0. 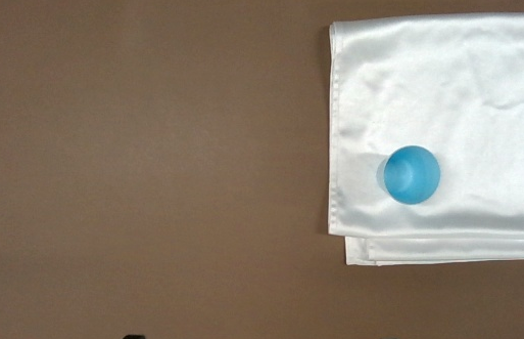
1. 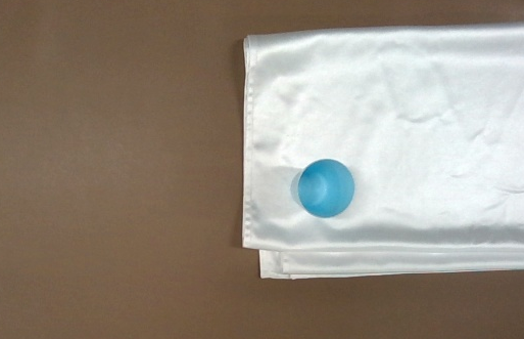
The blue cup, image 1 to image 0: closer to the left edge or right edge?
Right edge
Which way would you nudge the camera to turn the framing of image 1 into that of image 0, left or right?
Left
